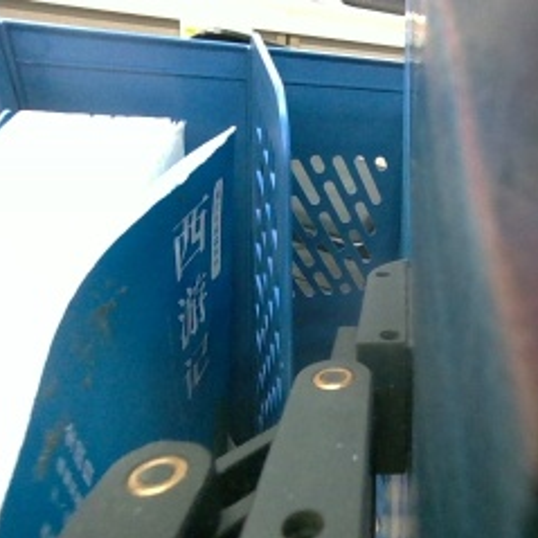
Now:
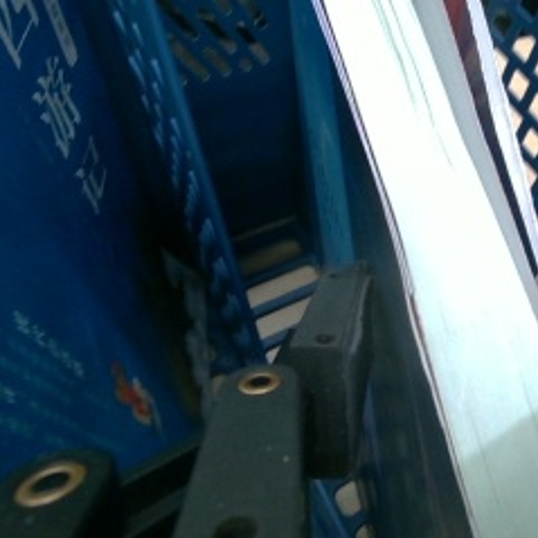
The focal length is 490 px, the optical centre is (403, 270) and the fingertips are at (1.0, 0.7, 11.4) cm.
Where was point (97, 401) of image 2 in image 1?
out of view
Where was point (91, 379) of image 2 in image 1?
out of view
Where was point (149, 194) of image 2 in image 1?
[234, 384]
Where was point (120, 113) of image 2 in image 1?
[234, 316]
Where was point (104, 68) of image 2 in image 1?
[234, 282]
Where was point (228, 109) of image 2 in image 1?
[321, 320]
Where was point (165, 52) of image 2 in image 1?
[286, 275]
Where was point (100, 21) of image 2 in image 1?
[244, 249]
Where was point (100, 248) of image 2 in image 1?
[177, 432]
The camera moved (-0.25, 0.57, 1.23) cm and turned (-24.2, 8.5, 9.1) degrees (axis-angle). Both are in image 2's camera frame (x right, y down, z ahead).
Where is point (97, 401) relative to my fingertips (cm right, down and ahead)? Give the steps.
Same point in image 1: out of view, so can't triangulate
Depth by eye ≈ 12.7 cm
Right of the camera = (x − centre x) × depth / focal length = (97 − 403) × 12.7 / 490 = -7.9 cm
Down from the camera = (y − centre y) × depth / focal length = (401 − 270) × 12.7 / 490 = 3.4 cm
From the fingertips = (right, down, depth) − fingertips = (-7.9, 3.4, 12.7) − (1.0, 0.7, 11.4) = (-8.9, 2.7, 1.3) cm
Between the fingers? no
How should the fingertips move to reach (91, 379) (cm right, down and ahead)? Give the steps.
Same point in image 1: out of view, so can't triangulate
Depth by eye ≈ 12.9 cm
Right of the camera = (x − centre x) × depth / focal length = (91 − 403) × 12.9 / 490 = -8.2 cm
Down from the camera = (y − centre y) × depth / focal length = (379 − 270) × 12.9 / 490 = 2.9 cm
From the fingertips = (right, down, depth) − fingertips = (-8.2, 2.9, 12.9) − (1.0, 0.7, 11.4) = (-9.2, 2.2, 1.5) cm
Between the fingers? no
